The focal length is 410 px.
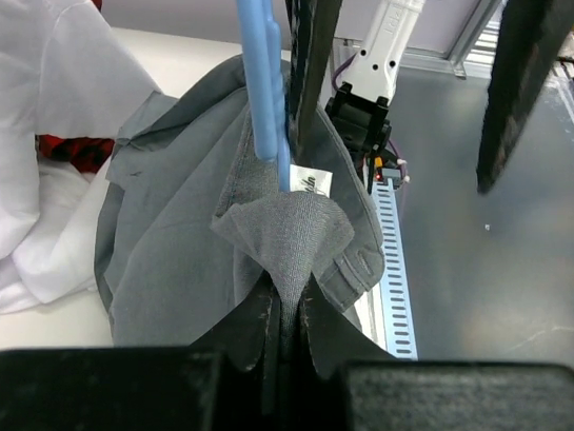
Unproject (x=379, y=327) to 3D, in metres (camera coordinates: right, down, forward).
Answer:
(0.115, 0.139, 0.508)

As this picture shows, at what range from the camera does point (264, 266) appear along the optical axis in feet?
0.381

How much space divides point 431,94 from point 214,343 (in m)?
0.773

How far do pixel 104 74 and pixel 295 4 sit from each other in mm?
316

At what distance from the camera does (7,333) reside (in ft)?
1.449

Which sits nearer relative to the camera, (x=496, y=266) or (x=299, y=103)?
(x=299, y=103)

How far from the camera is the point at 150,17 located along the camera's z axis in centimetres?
75.2

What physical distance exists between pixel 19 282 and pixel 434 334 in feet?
1.619

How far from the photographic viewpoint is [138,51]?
704 millimetres

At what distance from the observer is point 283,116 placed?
122 mm

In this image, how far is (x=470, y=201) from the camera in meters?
0.637

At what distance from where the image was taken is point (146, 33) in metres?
0.731

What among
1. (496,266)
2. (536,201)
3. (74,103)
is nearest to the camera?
(74,103)

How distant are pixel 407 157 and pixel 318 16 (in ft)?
1.913

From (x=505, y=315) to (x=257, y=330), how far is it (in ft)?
1.813

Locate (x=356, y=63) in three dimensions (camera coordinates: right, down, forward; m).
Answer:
(0.081, -0.177, 0.484)

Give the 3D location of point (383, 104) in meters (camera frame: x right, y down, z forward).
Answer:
(0.116, -0.132, 0.494)

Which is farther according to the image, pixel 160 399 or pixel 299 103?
pixel 299 103

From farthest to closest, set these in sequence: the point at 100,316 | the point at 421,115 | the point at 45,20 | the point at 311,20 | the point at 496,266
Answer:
the point at 421,115, the point at 496,266, the point at 100,316, the point at 45,20, the point at 311,20

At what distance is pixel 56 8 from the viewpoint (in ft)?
1.022

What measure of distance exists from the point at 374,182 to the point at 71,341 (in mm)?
455

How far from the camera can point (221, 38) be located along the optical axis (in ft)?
2.530

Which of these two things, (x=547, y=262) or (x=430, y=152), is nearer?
(x=547, y=262)
